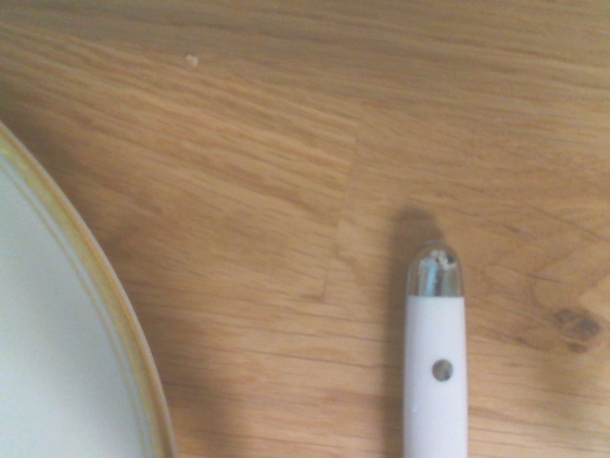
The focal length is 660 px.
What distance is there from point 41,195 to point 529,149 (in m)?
0.109

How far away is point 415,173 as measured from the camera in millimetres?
156

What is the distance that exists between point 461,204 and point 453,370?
0.128 ft

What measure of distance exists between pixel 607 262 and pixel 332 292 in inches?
2.59

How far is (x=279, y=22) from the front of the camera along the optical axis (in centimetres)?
15.4

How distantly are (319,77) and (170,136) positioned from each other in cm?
3.7

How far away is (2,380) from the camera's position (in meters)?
0.138

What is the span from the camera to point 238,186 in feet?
0.509

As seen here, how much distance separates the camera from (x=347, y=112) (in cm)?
15.5

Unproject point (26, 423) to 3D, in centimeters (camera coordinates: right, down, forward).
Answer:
(-5.7, 4.0, 13.9)

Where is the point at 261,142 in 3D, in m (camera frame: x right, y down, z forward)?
(-0.010, -0.020, 0.155)

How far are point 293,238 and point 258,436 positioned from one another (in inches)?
1.88

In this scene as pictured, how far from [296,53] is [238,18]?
0.016 metres

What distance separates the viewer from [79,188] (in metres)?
0.155

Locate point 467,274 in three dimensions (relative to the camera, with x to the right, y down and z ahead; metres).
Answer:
(0.039, 0.011, 0.156)

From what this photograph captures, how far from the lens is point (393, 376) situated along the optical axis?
15.7cm

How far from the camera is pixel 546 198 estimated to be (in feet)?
0.513

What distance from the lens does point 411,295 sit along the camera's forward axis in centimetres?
14.8
